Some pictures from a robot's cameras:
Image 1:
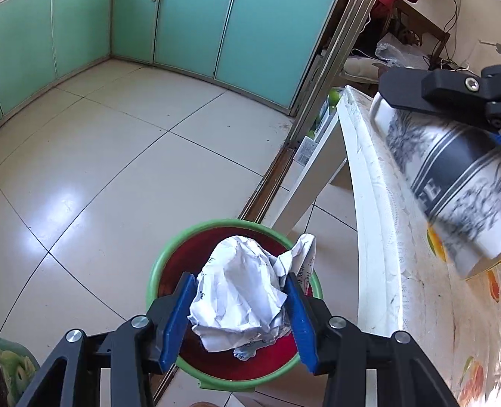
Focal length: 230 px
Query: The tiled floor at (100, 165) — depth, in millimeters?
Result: 643 mm
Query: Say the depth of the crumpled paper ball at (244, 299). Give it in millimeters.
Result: 90 mm
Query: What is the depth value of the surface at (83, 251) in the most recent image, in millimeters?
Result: 475 mm
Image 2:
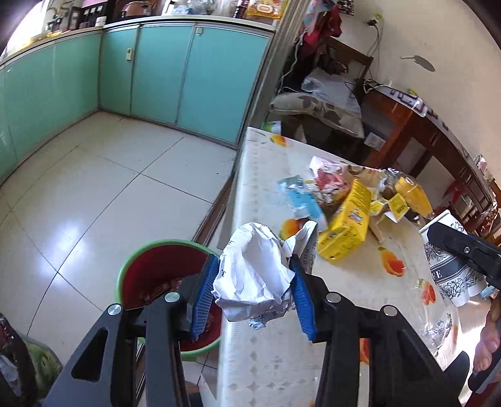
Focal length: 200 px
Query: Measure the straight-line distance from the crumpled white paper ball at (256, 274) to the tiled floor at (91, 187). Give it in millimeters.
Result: 971 mm
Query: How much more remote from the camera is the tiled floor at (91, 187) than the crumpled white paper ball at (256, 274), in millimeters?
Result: 610 mm
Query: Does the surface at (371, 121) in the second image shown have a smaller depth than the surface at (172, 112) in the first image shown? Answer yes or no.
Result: No
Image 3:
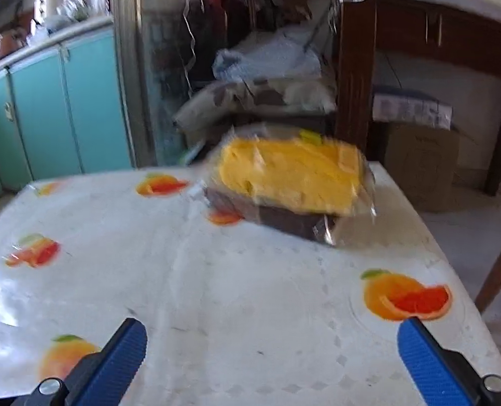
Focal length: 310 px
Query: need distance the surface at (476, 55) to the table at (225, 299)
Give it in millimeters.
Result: 564 mm
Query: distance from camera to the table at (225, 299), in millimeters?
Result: 209 mm
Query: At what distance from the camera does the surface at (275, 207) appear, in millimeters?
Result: 260 mm
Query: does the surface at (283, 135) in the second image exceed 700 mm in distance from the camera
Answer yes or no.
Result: Yes
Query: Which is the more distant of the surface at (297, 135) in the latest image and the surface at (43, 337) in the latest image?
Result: The surface at (297, 135) in the latest image
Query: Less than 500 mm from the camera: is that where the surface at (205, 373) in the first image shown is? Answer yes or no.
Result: Yes
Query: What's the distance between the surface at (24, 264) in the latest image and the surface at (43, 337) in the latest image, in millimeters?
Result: 112 mm
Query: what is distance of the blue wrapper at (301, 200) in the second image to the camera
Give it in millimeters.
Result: 210 mm
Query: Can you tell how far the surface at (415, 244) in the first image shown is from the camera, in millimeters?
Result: 151 mm
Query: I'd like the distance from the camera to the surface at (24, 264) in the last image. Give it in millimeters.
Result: 249 mm
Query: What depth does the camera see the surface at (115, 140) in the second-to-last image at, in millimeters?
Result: 974 mm
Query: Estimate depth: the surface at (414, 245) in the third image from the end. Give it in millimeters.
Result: 150 mm
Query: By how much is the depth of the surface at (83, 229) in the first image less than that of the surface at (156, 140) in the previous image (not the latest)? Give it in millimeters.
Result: 553 mm
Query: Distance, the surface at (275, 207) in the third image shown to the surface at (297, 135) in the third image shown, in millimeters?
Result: 63 mm
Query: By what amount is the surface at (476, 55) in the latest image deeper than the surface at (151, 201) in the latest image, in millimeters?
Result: 55 mm
